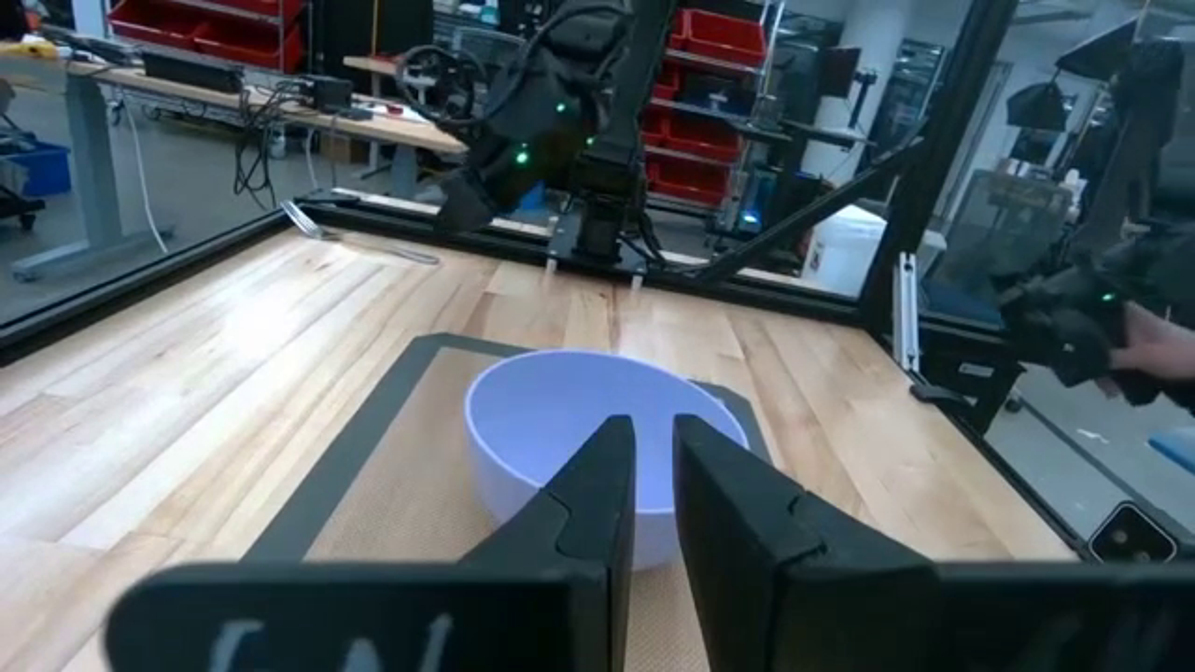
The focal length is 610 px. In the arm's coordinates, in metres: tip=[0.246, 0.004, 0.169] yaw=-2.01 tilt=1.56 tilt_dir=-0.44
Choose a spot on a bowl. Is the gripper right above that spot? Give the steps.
Bowl: at (542, 400)
Spot straight below the gripper: below the picture
Error right in the picture ~ -0.026 m
Error up in the picture ~ 0.236 m
Picture right, in the arm's axes = (cos(yaw), sin(yaw)) = (cos(-2.01), sin(-2.01)) = (-0.425, -0.905)
Picture up, in the arm's axes = (-sin(yaw), cos(yaw)) = (0.905, -0.425)
Move = error right * picture right + error up * picture up = -0.026 * (-0.425, -0.905) + 0.236 * (0.905, -0.425) = (0.225, -0.077) m
New position = tip + move = (0.246, 0.004) + (0.225, -0.077) = (0.471, -0.073) m
Length of the move = sqrt(0.225**2 + (-0.077)**2) = 0.238 m
Lined up (within 0.02 m)? 0.238 >= 0.02, so no
